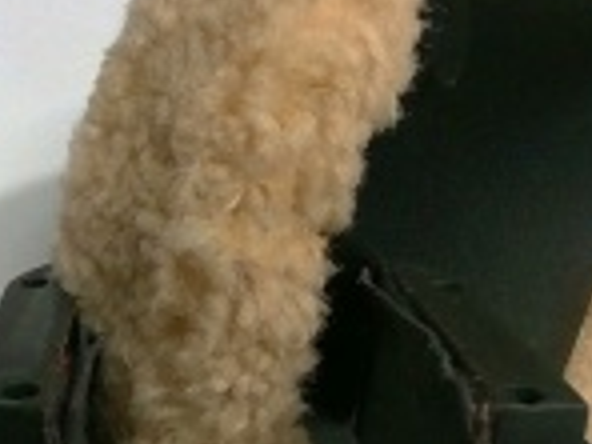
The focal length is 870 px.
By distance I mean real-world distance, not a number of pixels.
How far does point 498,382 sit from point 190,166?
0.110ft

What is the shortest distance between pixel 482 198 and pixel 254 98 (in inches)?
2.10

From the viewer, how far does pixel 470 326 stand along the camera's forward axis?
89 millimetres

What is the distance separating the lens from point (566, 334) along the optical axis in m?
0.183

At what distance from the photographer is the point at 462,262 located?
128 mm

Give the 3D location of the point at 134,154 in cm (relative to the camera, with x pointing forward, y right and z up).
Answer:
(8.7, -1.6, 0.7)

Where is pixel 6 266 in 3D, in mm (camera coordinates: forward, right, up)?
(177, -61, -9)

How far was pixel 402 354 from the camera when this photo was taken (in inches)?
3.57

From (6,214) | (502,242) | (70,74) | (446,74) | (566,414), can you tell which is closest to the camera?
(566,414)

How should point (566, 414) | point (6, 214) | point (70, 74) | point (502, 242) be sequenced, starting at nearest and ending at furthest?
1. point (566, 414)
2. point (502, 242)
3. point (6, 214)
4. point (70, 74)

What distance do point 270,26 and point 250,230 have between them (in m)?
0.019

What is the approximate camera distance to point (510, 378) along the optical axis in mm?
78

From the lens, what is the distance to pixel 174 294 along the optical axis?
0.083 m

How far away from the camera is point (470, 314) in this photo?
92mm

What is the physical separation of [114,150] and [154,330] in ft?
0.063

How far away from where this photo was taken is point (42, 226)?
18.7 centimetres

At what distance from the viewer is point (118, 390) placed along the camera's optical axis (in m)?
0.087

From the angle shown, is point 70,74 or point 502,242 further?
point 70,74

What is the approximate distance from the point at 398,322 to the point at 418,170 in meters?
0.023

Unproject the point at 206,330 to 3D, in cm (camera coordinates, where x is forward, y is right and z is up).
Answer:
(8.3, -0.9, -1.0)

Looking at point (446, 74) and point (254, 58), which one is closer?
point (254, 58)
